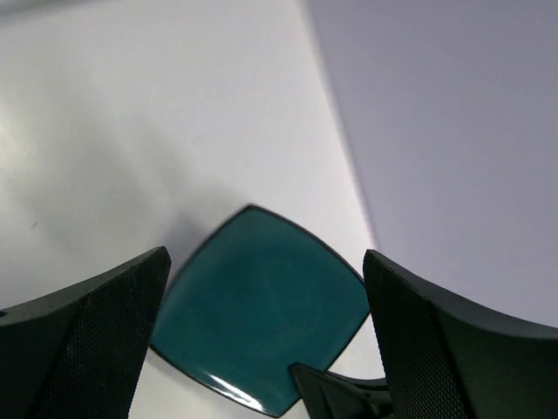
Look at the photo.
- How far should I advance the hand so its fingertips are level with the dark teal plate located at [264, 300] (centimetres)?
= 7.0
